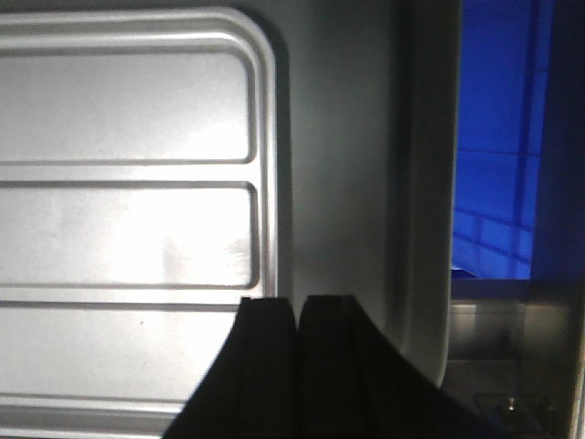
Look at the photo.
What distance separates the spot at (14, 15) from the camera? Around 15.4 centimetres.
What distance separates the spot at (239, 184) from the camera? Around 16.6 centimetres.
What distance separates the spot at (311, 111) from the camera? Around 16.8 centimetres.
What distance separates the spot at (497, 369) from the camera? Around 21.9 centimetres.
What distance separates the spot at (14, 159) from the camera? Around 16.7 centimetres.
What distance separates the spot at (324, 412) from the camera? Around 7.3 centimetres.
